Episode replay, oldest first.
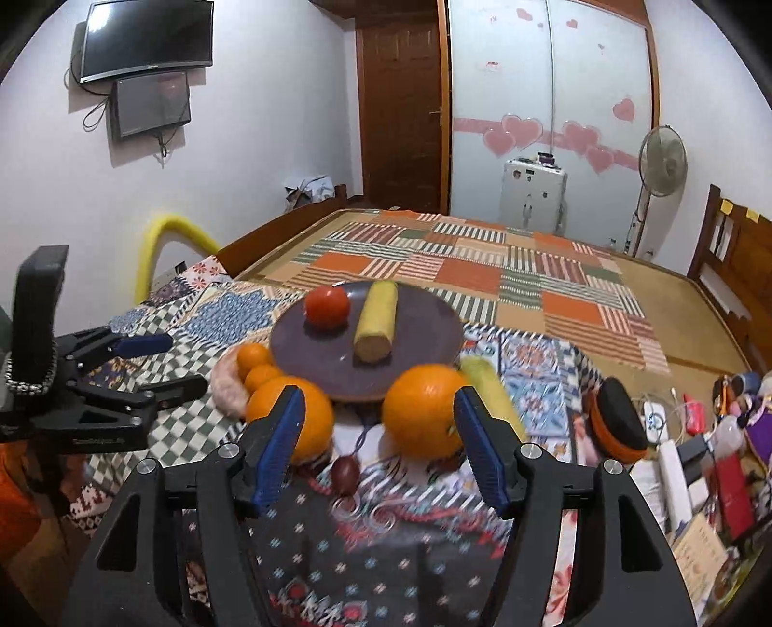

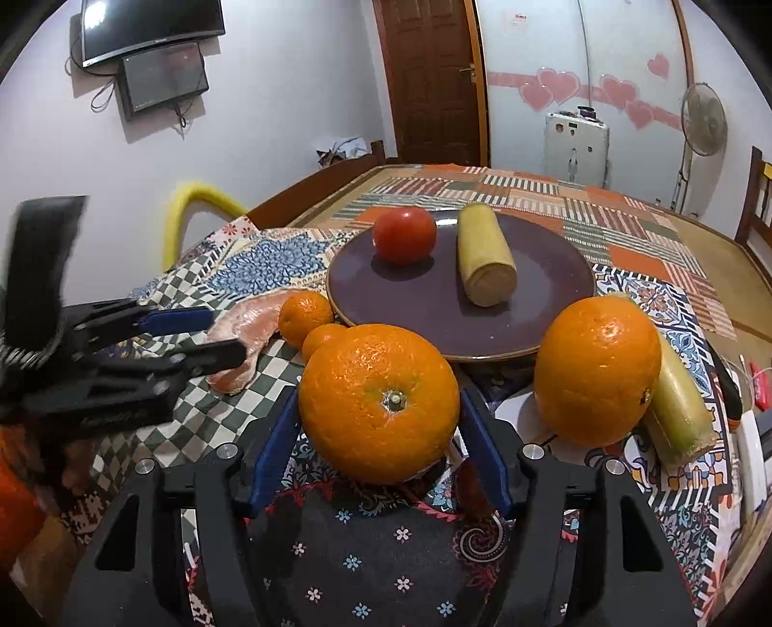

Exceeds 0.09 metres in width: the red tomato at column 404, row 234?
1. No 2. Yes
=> 1. No
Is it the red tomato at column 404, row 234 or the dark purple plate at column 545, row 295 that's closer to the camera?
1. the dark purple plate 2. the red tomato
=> 1. the dark purple plate
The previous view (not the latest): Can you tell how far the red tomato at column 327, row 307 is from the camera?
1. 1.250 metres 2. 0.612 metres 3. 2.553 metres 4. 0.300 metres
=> 4. 0.300 metres
